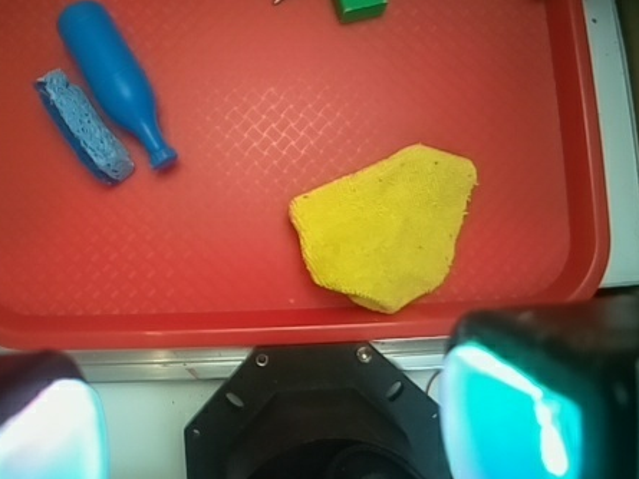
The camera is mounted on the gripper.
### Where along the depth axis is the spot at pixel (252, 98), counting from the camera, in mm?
The depth is 325 millimeters.

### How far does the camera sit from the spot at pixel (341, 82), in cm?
33.2 centimeters or so.

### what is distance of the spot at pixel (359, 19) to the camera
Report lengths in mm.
It's about 332 millimeters away.

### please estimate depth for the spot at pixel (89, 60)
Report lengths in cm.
Roughly 29.2 centimeters from the viewpoint.

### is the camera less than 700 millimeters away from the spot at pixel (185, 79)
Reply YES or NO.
YES

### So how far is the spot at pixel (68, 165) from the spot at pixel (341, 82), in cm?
Straight line: 20.0 centimeters.

